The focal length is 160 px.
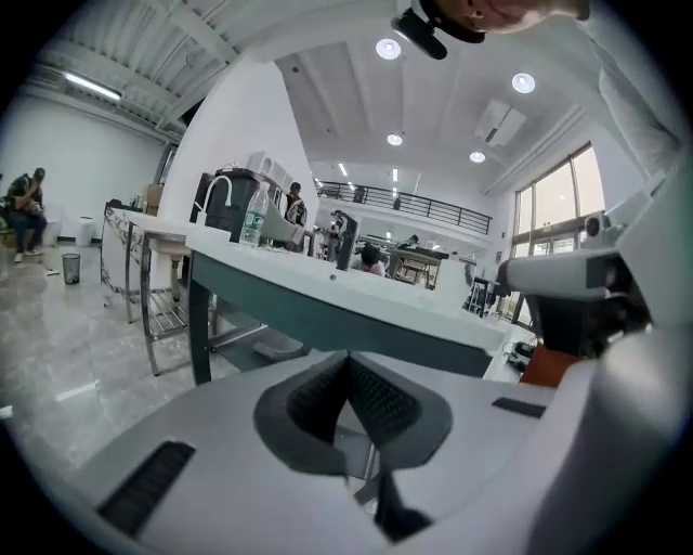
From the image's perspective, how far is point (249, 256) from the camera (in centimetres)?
27.1

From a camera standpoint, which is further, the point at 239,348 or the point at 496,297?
the point at 496,297

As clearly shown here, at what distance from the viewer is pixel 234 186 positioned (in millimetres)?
1092

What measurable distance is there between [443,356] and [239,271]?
1.216 ft

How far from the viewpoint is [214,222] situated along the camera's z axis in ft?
3.687

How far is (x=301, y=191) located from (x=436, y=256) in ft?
11.930

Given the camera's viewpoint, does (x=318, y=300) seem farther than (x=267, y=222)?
No

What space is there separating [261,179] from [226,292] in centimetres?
127.4

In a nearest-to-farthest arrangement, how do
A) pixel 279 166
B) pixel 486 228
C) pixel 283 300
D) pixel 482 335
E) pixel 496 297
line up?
pixel 482 335, pixel 283 300, pixel 279 166, pixel 496 297, pixel 486 228

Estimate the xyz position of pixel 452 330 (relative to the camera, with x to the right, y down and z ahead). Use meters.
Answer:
(0.138, 0.072, 0.185)

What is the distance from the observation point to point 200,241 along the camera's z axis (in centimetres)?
31.4

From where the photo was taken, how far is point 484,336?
171 mm

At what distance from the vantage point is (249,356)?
1.534 feet

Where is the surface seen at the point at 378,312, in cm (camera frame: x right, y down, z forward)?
(4.3, 5.0, 21.2)

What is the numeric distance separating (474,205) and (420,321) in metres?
7.897

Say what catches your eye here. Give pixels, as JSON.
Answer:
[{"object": "faucet", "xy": [205, 207]}, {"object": "metal rack", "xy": [153, 283]}, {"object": "clear water bottle", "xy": [255, 218]}]

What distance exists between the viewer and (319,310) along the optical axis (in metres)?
0.238

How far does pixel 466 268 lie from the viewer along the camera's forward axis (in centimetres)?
26.9
